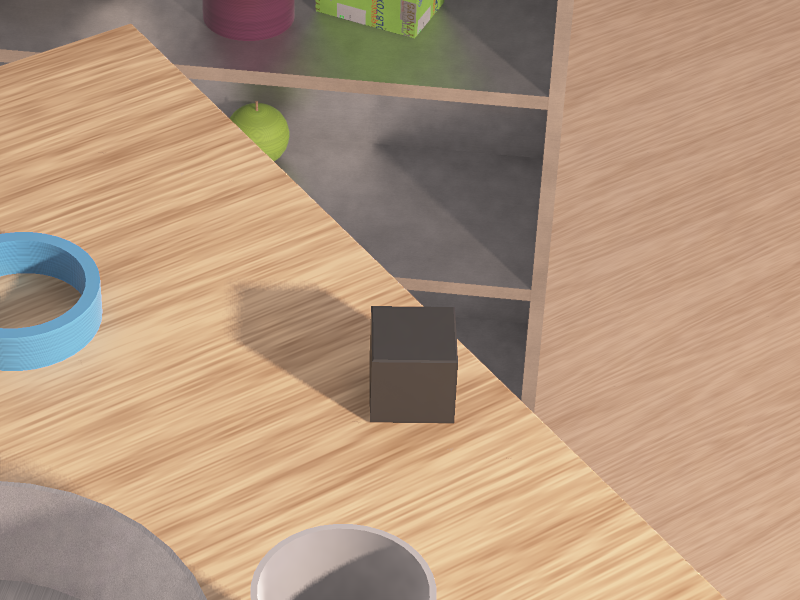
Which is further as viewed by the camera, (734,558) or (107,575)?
(734,558)

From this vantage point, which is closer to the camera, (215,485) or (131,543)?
(131,543)

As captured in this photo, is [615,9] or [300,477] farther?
[615,9]

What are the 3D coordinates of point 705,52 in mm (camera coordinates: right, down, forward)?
(376, -305, 2784)

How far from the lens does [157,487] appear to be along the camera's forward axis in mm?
1164

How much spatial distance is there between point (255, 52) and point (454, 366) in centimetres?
83.9

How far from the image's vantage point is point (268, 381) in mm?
1229

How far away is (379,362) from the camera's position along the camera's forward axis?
117.8 centimetres

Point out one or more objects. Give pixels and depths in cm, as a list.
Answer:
- block (413,364): 117.9 cm

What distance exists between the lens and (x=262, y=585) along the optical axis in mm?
995

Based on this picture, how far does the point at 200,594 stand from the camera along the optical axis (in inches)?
41.28

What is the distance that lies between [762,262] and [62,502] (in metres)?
1.49

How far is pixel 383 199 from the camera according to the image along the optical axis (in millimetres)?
2164

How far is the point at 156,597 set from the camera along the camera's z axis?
1071mm

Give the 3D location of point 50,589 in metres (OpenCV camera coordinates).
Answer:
(-0.171, 0.141, 1.103)

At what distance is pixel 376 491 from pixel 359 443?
3.7 centimetres

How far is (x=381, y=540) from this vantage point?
1.01 m

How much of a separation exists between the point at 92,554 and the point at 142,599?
0.119 feet
